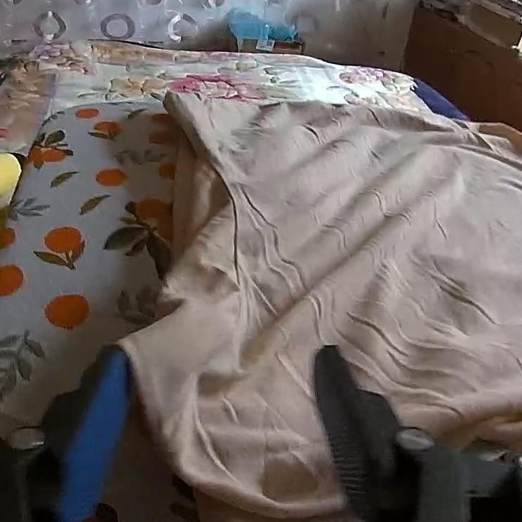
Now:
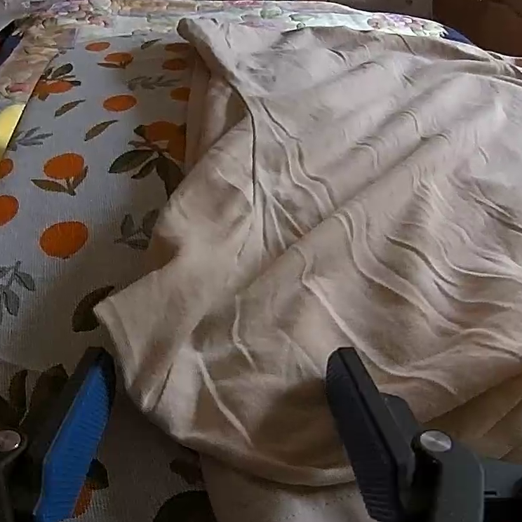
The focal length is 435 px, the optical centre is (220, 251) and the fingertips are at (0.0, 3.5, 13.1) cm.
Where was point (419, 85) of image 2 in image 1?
[386, 161]
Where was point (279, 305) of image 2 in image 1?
[257, 374]
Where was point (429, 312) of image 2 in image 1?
[382, 379]
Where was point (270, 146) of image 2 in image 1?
[249, 234]
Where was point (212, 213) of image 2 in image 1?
[201, 293]
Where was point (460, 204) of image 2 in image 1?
[417, 280]
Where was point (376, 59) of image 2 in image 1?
[347, 135]
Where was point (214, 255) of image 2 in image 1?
[203, 329]
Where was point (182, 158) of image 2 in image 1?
[171, 239]
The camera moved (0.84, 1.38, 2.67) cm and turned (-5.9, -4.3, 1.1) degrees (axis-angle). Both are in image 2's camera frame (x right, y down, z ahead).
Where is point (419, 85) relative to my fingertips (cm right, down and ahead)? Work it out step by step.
Same point in image 1: (386, 161)
Lens distortion: too large to triangulate
Depth by eye ~ 25.8 cm
Right of the camera ~ 13.6 cm
Down from the camera ~ -11.3 cm
Offset = (right, down, depth) - fingertips = (13.6, -11.3, 25.8) - (0.0, 3.5, 13.1) = (13.6, -14.8, 12.7) cm
Between the fingers? no
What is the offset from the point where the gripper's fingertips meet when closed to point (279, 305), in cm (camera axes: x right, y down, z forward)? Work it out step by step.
Same point in image 1: (257, 374)
Lens distortion: too large to triangulate
Depth by eye ~ 13.6 cm
Right of the camera = (x - centre x) * depth / focal length = (279 - 220) * 13.6 / 435 = 1.8 cm
Down from the camera = (y - centre y) * depth / focal length = (305 - 251) * 13.6 / 435 = 1.7 cm
Offset = (right, down, depth) - fingertips = (1.8, 1.7, 13.6) - (0.0, 3.5, 13.1) = (1.8, -1.8, 0.5) cm
Between the fingers? maybe
